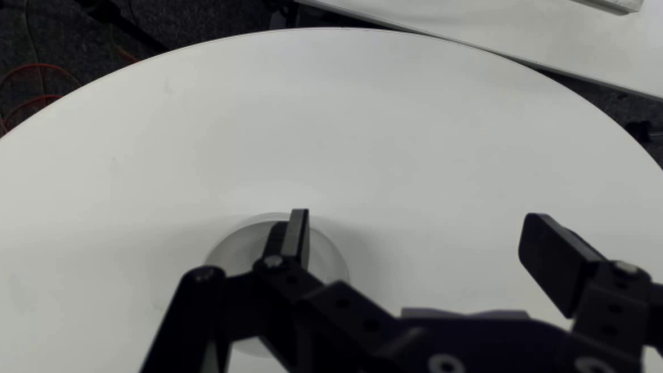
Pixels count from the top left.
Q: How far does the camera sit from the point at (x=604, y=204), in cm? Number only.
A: 49
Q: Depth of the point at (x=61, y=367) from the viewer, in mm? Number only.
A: 458
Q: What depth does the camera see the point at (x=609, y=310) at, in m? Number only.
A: 0.09
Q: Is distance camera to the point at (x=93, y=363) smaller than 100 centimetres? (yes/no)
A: yes
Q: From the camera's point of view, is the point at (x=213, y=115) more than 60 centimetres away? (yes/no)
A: no
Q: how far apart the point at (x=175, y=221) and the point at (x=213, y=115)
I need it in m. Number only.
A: 0.13
